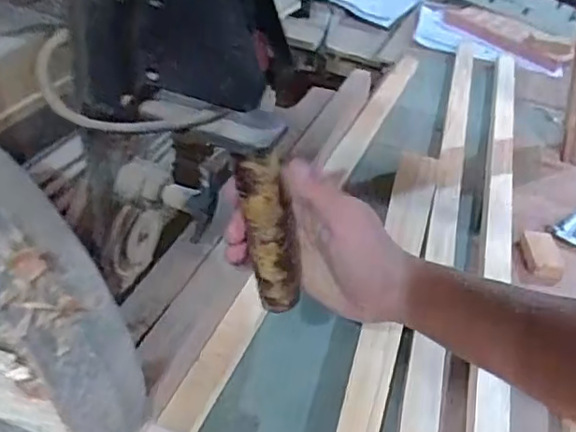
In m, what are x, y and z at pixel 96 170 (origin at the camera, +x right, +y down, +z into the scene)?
(-0.135, -0.032, 0.434)

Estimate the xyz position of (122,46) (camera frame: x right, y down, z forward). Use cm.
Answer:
(-9.9, -10.1, 36.8)

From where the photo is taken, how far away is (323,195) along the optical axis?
1.360ft

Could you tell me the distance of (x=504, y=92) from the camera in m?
1.256

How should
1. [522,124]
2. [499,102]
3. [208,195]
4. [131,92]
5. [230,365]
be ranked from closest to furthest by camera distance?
[131,92] → [208,195] → [230,365] → [522,124] → [499,102]

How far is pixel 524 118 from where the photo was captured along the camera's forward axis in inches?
41.62

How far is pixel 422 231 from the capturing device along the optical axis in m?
0.752

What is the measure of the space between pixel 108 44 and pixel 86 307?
165 millimetres

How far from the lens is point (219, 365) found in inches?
22.45

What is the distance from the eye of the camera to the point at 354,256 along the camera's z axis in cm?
42.9

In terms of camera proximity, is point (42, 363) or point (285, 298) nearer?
point (42, 363)

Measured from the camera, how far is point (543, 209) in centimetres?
82.9

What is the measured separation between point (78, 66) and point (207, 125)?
0.284 feet

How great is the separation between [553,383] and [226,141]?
269 millimetres

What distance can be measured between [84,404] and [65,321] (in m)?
0.042

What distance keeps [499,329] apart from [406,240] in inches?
13.49

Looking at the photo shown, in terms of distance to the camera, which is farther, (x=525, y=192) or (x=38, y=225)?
(x=525, y=192)

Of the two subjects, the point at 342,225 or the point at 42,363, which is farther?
the point at 342,225

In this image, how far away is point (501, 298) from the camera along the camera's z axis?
420mm

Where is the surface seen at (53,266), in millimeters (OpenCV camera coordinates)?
(-106, 23, 279)

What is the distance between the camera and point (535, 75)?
1.224 metres

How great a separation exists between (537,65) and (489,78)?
90mm

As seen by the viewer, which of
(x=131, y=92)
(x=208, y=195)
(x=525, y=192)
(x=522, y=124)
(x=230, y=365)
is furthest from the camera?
(x=522, y=124)
